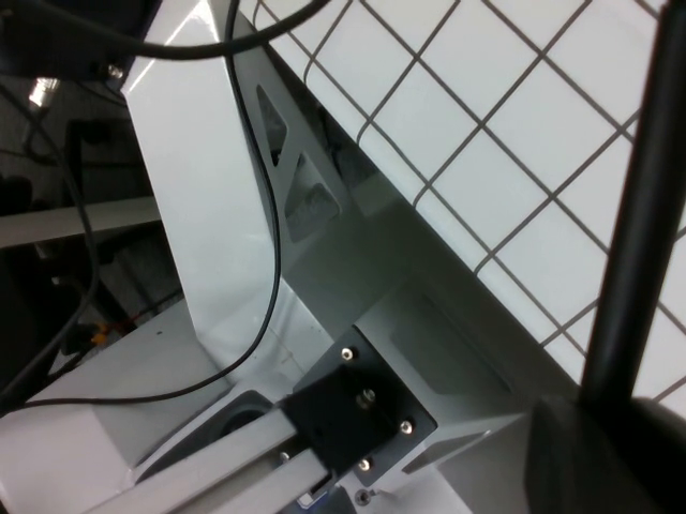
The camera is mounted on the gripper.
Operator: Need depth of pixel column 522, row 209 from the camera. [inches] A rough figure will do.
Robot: I'd estimate 12 inches.
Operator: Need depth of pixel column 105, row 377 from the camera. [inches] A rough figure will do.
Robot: About 22 inches.
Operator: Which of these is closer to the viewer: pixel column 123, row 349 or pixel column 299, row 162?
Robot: Pixel column 299, row 162 is closer to the camera.
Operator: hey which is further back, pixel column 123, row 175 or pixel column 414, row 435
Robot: I'd go with pixel column 123, row 175.
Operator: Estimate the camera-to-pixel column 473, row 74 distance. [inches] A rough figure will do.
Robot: Its depth is about 12 inches.
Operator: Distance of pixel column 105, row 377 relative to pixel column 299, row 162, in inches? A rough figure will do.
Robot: They're about 10 inches apart.
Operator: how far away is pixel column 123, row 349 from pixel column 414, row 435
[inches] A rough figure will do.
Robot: It comes to 13 inches.
